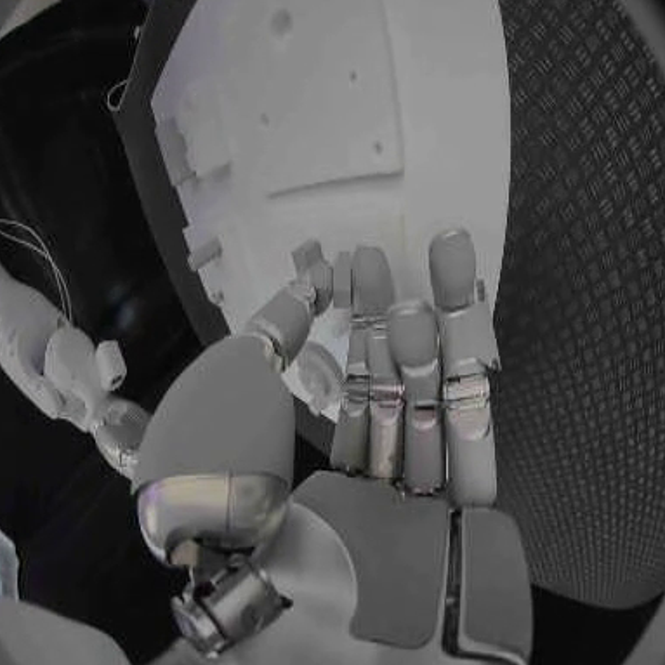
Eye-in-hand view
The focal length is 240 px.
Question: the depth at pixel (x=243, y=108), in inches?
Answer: 5.3 in

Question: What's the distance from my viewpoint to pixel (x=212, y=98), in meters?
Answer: 0.143 m

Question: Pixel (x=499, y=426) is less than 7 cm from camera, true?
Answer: nope

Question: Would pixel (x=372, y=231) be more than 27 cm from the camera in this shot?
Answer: nope

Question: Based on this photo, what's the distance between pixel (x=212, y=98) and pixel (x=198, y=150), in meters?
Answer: 0.051 m

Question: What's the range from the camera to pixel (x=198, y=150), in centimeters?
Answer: 18.2 cm

